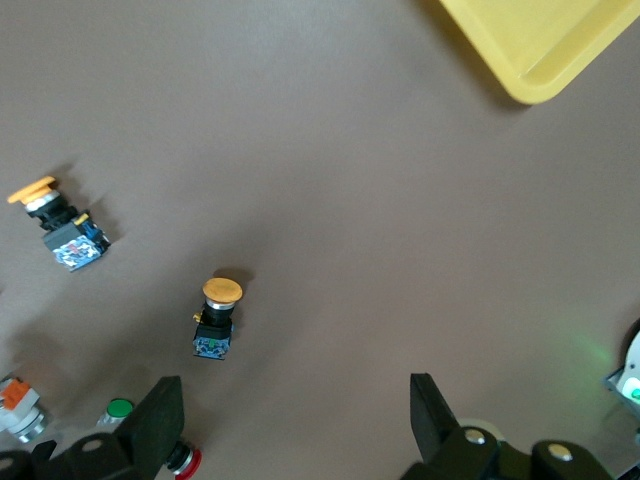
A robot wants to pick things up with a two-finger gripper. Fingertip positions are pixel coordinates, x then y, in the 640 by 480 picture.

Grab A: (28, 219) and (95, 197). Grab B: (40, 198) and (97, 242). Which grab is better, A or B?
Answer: A

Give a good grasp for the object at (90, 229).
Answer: [[40, 232], [99, 209]]

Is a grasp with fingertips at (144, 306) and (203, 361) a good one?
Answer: No

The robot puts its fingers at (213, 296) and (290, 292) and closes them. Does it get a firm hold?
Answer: No

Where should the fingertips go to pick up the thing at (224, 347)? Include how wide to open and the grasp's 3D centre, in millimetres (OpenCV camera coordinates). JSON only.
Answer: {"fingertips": [[186, 308], [245, 317]], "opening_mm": 61, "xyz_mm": [-111, 74, 403]}

